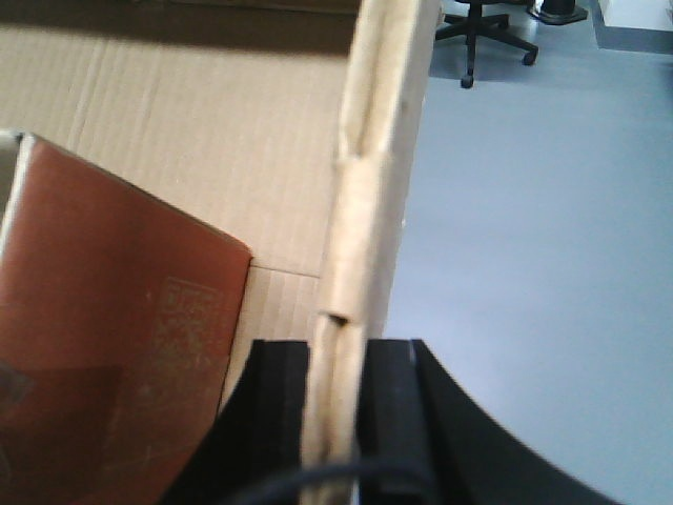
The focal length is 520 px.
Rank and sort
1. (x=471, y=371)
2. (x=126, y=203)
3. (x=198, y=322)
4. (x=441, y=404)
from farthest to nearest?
(x=471, y=371), (x=198, y=322), (x=126, y=203), (x=441, y=404)

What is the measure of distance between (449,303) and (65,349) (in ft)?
3.50

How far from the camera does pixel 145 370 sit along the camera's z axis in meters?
0.22

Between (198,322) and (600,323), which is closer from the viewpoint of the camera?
(198,322)

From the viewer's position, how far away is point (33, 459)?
15.9 cm

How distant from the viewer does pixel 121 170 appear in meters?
0.29

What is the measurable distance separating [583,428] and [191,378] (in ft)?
3.44

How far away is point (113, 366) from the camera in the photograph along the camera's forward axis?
198 mm

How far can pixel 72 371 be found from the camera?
175 millimetres

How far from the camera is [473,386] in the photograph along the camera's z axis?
1.11 m

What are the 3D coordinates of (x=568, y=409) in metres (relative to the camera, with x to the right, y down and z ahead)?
(0.481, 0.362, 1.079)

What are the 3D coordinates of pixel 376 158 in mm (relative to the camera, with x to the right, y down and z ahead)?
(8, -15, 104)

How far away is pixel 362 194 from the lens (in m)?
0.10

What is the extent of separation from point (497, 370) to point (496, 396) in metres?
0.05

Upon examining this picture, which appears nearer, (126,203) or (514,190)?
(126,203)

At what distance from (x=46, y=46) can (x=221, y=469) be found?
32.4cm

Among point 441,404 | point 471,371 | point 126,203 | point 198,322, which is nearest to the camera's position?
point 441,404

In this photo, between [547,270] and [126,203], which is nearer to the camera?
[126,203]

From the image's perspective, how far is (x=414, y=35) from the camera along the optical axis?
0.373 feet

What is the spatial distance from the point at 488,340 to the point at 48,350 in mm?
1076

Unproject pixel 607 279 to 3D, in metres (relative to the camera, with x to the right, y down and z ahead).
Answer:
(0.611, 0.100, 1.173)

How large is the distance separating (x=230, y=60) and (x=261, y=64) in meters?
0.02

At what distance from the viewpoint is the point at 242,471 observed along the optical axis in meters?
0.08
